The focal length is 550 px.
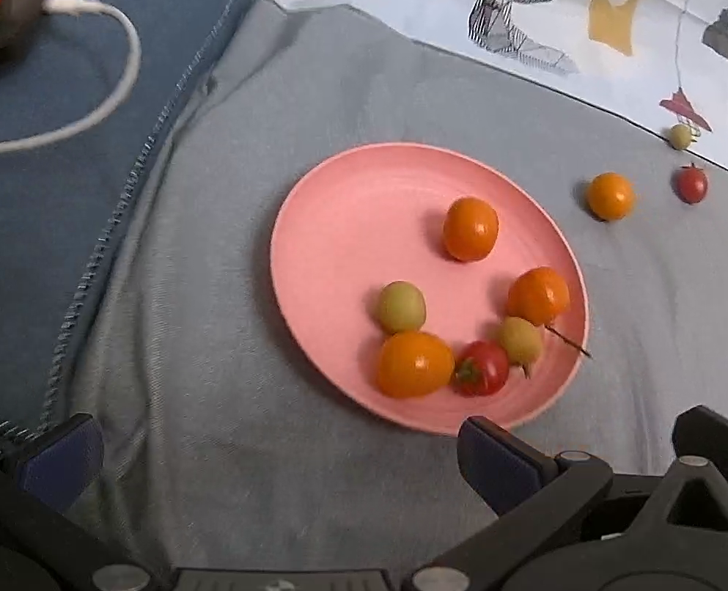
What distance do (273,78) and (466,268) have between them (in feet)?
0.669

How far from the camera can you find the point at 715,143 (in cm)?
52.1

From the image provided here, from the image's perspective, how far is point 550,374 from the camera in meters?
0.309

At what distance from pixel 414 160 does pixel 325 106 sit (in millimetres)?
84

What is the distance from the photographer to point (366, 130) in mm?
396

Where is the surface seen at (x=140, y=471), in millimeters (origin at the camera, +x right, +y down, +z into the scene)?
(-103, 84, 232)

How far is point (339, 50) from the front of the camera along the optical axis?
43.5cm

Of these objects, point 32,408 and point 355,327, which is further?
point 355,327

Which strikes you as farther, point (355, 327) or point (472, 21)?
point (472, 21)

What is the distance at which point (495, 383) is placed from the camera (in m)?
0.293

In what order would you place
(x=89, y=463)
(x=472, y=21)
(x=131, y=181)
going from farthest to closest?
(x=472, y=21), (x=131, y=181), (x=89, y=463)

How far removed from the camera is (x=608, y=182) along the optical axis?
0.403 metres

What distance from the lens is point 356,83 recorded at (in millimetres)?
420

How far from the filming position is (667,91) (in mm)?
543

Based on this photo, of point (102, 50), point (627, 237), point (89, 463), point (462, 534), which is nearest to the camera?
point (89, 463)

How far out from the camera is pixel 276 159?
13.75 inches

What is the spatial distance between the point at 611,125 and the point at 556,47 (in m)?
0.118

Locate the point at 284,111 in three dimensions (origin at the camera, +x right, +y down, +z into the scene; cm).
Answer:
(-5.5, -13.3, 37.5)

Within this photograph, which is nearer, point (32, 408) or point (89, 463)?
point (89, 463)

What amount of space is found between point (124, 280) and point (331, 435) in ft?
0.452

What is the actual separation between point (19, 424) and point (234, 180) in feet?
0.653

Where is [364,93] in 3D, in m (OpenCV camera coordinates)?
(0.004, -0.161, 0.416)
